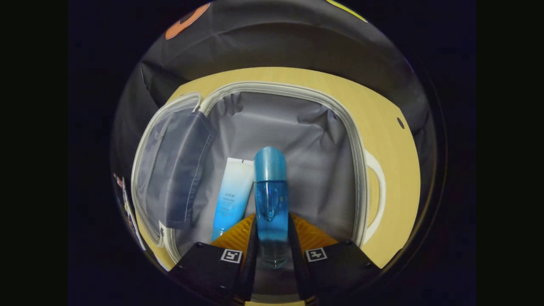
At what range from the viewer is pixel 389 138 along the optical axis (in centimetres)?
23.9

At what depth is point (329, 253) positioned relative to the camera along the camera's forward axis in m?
0.068

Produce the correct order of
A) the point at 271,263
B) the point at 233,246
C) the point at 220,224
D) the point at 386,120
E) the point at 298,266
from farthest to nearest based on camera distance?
the point at 386,120 → the point at 220,224 → the point at 271,263 → the point at 233,246 → the point at 298,266

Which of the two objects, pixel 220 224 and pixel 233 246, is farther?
pixel 220 224

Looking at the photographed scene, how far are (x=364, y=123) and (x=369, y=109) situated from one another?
0.249 feet

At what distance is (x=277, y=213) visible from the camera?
0.121m

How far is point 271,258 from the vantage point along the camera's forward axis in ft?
0.381

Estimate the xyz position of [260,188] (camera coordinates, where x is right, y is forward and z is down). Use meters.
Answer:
(-0.010, 0.125, 0.023)

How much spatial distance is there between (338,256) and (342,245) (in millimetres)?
13

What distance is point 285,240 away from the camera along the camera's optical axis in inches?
4.70

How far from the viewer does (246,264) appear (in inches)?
2.58

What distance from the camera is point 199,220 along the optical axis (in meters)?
0.175

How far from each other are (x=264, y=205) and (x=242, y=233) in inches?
1.45

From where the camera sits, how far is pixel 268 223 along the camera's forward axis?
0.119 meters

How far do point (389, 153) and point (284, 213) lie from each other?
0.280 meters

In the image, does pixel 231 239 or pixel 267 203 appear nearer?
pixel 231 239

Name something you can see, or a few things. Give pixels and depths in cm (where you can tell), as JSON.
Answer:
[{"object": "blue bottle", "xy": [270, 191], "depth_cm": 12.3}, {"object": "pale blue tube", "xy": [232, 193]}]

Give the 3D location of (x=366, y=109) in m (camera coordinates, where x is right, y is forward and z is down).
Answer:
(0.249, 0.276, -0.166)
